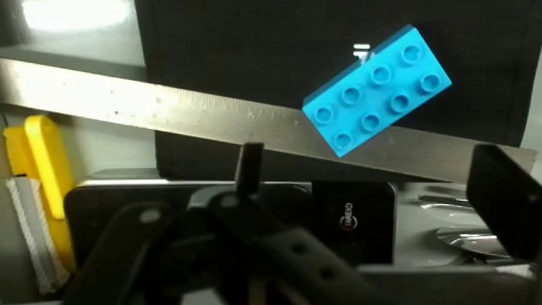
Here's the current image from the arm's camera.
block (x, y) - 376,90
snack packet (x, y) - Not visible
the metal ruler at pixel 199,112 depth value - 25 cm
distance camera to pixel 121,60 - 27 cm
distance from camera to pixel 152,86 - 24 cm
